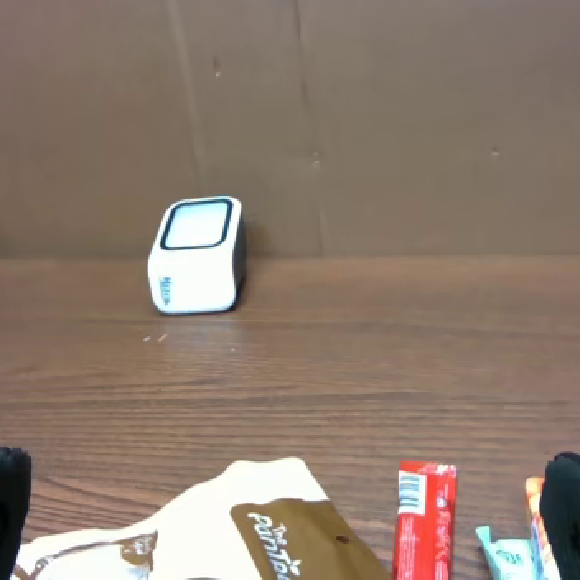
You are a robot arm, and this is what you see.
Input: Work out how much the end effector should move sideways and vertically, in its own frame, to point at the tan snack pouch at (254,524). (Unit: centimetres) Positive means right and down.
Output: -1.8, 15.8
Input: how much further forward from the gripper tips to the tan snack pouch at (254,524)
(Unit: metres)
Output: 0.127
